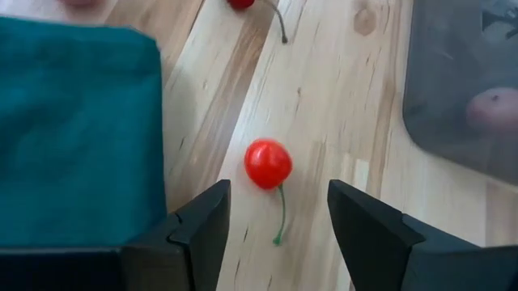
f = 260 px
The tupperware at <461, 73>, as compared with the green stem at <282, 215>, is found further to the right in the image.
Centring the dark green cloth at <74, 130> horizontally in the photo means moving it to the right.
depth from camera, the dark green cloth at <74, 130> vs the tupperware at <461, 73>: closer
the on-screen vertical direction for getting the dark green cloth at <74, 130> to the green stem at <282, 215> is down
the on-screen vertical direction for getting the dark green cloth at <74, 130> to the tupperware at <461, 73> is up
